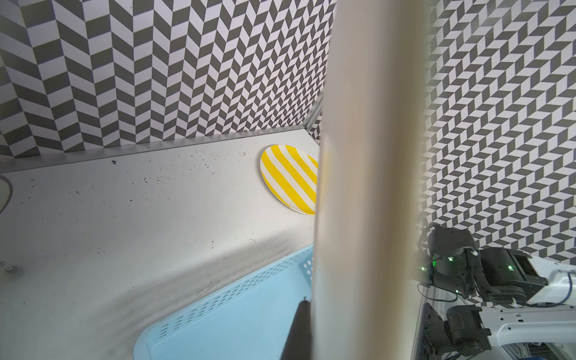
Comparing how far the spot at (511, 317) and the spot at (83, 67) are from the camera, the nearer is the spot at (83, 67).
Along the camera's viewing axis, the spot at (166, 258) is 34.1 centimetres out.
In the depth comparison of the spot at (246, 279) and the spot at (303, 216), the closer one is the spot at (246, 279).
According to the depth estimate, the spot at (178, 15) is 30.6 centimetres from the camera.
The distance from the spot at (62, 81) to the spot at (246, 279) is 36.2 centimetres.
